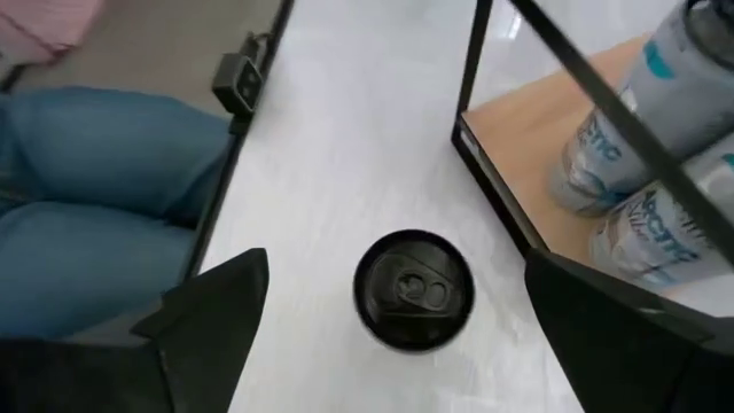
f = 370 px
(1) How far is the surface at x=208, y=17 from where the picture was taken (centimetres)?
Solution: 159.0
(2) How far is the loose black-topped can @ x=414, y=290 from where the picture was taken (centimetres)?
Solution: 16.6
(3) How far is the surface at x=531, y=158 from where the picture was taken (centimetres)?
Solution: 30.3
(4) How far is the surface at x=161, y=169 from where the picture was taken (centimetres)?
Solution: 47.6
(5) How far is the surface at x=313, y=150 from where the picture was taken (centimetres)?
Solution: 38.7
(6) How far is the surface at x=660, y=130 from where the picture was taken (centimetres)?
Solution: 18.1
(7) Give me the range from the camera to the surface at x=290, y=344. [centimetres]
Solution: 31.8
